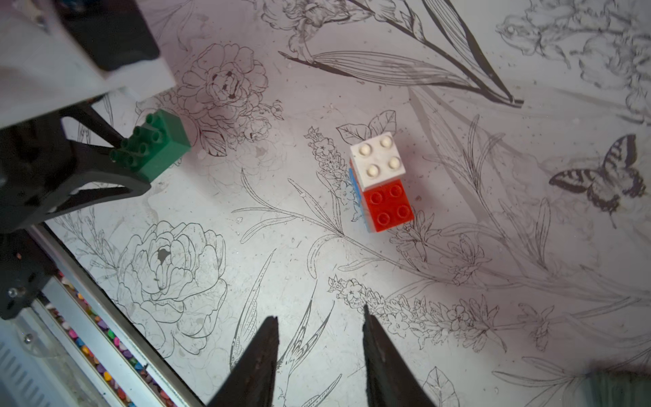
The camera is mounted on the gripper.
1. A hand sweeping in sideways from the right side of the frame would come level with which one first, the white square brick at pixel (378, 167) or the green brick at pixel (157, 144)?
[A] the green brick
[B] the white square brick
[B]
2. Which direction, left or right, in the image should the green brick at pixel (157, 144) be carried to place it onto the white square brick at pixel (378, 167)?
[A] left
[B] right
[B]
